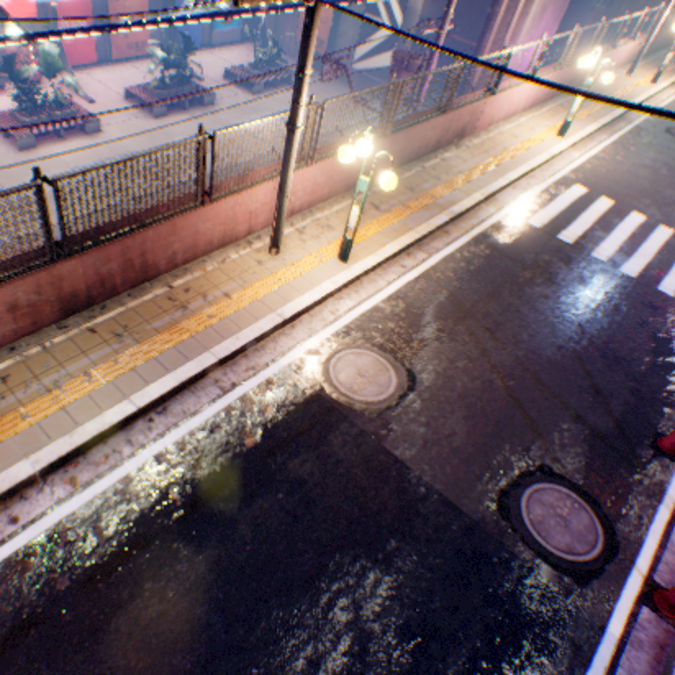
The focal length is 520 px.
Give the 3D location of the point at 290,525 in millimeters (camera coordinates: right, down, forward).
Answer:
(-586, 2222, 6180)

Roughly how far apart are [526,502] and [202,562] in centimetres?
426

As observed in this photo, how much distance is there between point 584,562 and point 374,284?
5.37 metres

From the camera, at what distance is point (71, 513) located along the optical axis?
562 centimetres

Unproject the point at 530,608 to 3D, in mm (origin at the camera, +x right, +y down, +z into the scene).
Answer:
(2122, 3060, 6197)

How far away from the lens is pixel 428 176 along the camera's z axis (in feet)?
42.9

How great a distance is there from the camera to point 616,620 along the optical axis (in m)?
6.36

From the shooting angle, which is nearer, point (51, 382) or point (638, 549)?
point (51, 382)

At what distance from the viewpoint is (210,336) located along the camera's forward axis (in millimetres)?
7730

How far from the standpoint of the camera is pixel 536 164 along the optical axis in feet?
48.7

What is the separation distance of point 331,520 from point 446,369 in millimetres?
3385

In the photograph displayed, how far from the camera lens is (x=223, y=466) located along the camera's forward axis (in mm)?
6507

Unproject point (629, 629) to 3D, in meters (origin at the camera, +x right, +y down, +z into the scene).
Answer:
(3.24, 3.29, 6.31)

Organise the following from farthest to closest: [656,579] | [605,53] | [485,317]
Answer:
[605,53] → [485,317] → [656,579]

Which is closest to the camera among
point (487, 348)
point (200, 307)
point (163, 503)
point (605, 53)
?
point (163, 503)

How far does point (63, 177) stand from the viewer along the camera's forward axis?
233 inches

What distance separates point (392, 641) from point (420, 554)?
105 cm

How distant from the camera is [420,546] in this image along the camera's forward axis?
6.40 m

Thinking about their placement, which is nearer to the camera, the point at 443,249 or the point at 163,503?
the point at 163,503

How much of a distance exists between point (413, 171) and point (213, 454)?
30.2ft

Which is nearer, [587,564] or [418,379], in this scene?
[587,564]

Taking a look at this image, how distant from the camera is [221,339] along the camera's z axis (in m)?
7.73

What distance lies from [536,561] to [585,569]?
61 centimetres
